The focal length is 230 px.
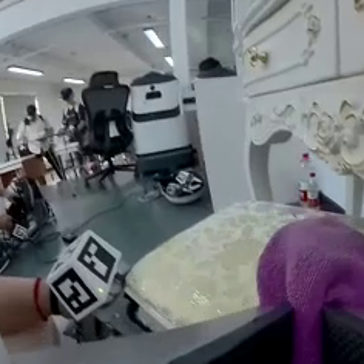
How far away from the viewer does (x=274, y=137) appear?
0.39m

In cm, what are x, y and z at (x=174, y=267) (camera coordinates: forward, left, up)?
(28.0, 1.2, -9.8)

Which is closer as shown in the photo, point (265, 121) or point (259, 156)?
point (265, 121)

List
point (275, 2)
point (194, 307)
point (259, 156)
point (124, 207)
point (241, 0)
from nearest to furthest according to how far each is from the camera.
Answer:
point (194, 307), point (275, 2), point (259, 156), point (241, 0), point (124, 207)

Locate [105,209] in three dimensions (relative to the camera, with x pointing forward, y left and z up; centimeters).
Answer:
(202.7, 61.2, -20.6)

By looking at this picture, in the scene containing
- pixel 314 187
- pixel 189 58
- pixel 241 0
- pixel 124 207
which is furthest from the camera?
pixel 189 58

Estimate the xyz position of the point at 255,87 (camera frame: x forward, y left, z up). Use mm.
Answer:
(402, -120, 176)

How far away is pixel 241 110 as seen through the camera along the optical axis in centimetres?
115.2

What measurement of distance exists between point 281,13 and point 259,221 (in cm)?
29.5

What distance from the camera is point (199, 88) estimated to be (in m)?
1.16

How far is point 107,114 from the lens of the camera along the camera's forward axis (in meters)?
2.62

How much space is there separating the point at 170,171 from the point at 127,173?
48.00 inches

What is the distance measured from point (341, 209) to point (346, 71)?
0.97 metres

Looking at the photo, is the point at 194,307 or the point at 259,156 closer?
the point at 194,307

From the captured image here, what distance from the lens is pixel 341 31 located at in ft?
0.47

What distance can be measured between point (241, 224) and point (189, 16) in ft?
13.67

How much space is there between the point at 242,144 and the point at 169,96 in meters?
1.61

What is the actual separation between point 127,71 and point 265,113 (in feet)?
18.20

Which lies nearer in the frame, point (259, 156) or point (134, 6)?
point (259, 156)

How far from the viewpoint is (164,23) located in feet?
12.54

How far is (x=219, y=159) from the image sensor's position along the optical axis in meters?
1.24

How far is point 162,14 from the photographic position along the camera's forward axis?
353.2cm

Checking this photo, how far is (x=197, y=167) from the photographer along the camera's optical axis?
2663mm
